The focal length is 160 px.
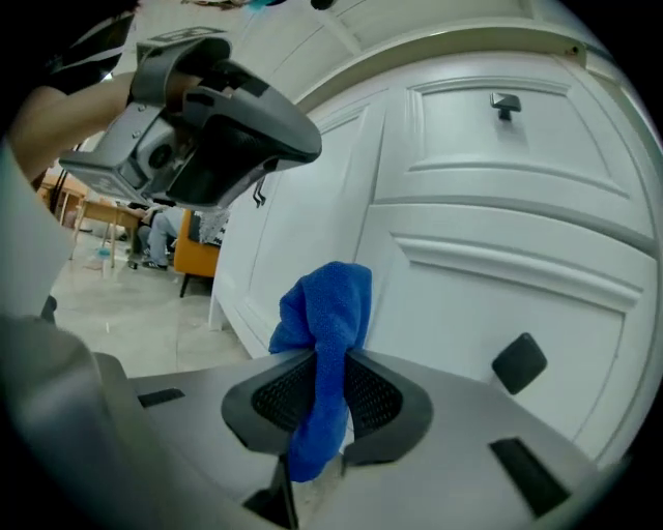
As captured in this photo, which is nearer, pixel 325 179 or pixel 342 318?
pixel 342 318

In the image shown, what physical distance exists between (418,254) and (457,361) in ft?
0.280

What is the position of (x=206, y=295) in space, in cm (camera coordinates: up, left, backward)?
(-16.2, 83.2, -88.5)

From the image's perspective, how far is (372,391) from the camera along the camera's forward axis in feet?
0.221

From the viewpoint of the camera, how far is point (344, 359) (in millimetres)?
96

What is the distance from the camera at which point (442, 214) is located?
0.334 ft

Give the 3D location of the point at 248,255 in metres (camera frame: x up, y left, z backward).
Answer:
(0.039, 0.200, -0.352)

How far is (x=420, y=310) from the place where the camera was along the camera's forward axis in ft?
0.355

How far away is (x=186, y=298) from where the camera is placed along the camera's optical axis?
2.415ft

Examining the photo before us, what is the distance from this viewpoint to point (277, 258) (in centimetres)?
25.7

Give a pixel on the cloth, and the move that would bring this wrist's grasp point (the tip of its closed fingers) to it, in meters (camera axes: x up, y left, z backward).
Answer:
(327,305), offset (0.030, -0.005, 0.005)

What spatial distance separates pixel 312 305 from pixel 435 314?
0.293 feet

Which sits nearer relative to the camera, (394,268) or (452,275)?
(452,275)

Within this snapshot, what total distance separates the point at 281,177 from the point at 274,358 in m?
0.356

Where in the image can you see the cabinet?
[498, 239]

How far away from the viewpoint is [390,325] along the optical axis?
12.0 centimetres

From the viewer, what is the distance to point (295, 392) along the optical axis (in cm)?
7.2

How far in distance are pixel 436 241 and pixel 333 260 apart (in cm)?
10.2

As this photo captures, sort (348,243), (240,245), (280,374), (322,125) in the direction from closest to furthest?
(280,374), (348,243), (322,125), (240,245)
